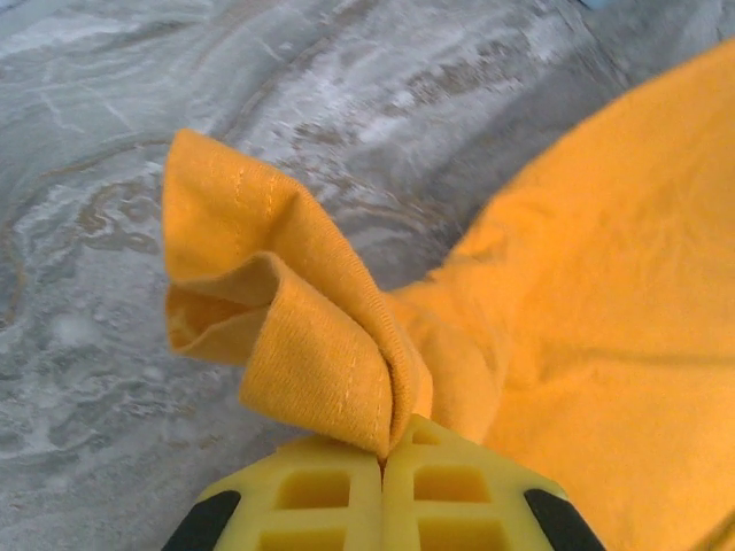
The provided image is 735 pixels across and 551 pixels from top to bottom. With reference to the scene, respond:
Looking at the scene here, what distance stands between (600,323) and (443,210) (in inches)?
4.90

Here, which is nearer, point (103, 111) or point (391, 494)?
point (391, 494)

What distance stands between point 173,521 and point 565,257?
0.271m

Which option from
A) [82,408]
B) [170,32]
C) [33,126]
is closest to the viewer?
[82,408]

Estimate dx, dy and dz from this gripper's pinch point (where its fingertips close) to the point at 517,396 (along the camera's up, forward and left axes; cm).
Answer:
(-3.5, 16.9, -8.3)

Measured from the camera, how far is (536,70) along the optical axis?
0.349 m

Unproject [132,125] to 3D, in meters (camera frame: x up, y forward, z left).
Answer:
(0.091, 0.269, 0.145)

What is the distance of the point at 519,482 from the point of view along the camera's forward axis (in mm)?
64

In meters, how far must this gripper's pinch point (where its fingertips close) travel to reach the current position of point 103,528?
0.191

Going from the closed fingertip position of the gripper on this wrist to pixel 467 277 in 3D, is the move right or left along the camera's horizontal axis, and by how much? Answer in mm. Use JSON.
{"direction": "right", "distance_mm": 51}

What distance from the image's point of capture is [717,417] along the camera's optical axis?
28.2 centimetres

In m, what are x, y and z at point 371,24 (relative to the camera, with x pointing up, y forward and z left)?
(0.185, 0.329, 0.001)

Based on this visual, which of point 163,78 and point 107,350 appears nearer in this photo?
point 107,350

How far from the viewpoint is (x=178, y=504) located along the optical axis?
0.712 feet

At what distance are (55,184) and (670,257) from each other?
39.5 centimetres

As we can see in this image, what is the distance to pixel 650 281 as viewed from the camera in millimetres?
307

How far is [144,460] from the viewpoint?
0.220m

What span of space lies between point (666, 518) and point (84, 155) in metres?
0.390

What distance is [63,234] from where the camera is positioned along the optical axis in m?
0.243

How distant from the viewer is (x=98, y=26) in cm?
28.3

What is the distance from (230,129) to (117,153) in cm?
6.6

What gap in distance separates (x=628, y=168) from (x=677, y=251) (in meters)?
0.069

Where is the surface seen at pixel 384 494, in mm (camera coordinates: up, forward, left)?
(-30, 63, -2)

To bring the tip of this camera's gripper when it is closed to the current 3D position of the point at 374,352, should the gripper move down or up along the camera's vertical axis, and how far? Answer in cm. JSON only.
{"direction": "up", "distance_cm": 2.2}

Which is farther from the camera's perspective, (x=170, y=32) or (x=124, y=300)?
(x=170, y=32)

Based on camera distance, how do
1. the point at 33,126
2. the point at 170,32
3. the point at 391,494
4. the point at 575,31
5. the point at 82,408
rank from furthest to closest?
the point at 575,31 > the point at 170,32 > the point at 33,126 > the point at 82,408 > the point at 391,494

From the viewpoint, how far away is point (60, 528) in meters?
0.205
